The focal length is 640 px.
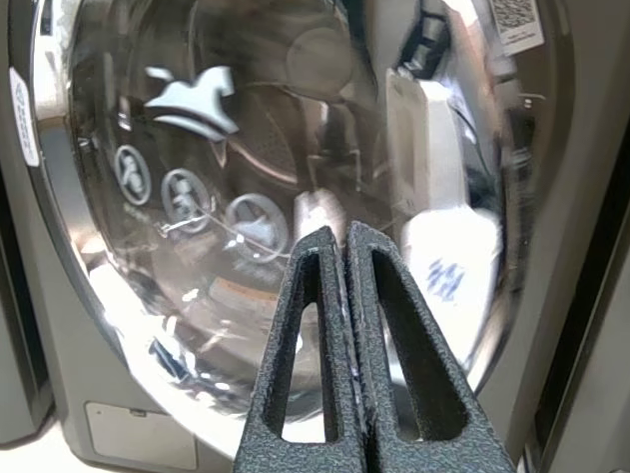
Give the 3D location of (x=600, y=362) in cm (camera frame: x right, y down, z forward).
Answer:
(35.2, 15.5, 81.5)

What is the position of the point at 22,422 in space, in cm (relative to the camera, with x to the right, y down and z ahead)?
(-46.6, 29.5, 101.1)

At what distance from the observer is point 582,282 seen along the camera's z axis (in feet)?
2.687

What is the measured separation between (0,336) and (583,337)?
2.627ft

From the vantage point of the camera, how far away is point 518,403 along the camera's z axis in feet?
2.880

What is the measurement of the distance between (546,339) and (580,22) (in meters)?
0.386

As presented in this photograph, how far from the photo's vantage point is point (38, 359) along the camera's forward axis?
1.010 m

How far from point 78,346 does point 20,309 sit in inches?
5.25

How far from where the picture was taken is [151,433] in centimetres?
94.1

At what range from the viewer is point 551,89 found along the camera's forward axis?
0.696 m

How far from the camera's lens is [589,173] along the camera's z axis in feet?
2.349

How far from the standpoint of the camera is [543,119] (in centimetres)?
71.4

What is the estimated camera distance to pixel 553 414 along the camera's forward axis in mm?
915

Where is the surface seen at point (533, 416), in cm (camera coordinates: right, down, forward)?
(30.2, 24.9, 90.8)

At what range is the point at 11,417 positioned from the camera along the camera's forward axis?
0.998 meters

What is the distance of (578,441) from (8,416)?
2.758 ft
